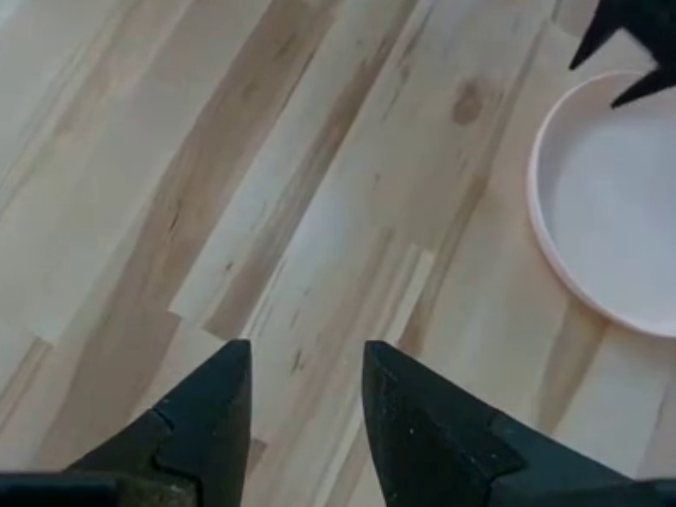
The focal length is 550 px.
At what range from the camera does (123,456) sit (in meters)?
0.058

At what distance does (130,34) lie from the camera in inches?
13.52

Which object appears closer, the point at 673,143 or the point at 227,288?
the point at 227,288

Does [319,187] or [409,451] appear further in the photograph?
[319,187]

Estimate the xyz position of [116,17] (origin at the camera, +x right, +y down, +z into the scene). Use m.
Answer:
(-0.143, -0.153, 0.343)

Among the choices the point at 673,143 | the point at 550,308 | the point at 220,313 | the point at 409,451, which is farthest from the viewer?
the point at 673,143

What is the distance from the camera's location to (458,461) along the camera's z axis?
0.068 metres

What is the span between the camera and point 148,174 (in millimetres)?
326

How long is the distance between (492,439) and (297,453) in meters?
0.264

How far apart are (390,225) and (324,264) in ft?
0.171

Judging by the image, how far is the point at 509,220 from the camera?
0.388 m

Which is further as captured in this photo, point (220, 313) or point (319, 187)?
point (319, 187)

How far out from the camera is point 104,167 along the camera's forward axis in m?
0.319

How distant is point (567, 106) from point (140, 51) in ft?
0.952

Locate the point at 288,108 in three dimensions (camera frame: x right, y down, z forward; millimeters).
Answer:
(-33, -95, 362)

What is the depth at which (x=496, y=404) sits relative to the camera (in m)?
0.355

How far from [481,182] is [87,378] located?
279 mm

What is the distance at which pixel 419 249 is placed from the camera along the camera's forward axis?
0.364m

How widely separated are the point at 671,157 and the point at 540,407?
0.214 metres

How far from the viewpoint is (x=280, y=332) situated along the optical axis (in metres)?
0.326

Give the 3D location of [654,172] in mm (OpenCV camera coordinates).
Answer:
(224, -57, 428)

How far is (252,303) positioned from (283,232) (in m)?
0.049

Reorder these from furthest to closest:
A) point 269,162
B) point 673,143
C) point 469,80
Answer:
1. point 673,143
2. point 469,80
3. point 269,162
